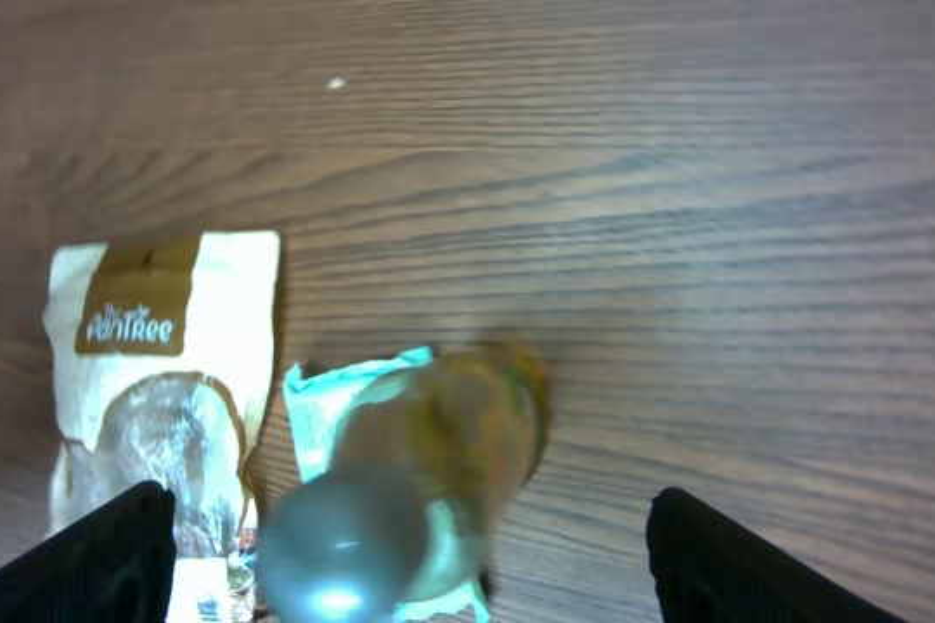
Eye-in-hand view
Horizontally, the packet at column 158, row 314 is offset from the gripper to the left.
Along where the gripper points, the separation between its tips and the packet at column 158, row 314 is 18.5 centimetres.
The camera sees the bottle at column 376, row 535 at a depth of 10.3 centimetres.
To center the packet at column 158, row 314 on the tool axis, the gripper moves 13.8 centimetres left and 5.0 centimetres down.
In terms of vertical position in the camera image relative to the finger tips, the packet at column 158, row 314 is further up.
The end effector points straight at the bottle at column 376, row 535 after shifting 0.9 centimetres left and 1.0 centimetres down.
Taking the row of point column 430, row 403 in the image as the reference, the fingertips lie below it.
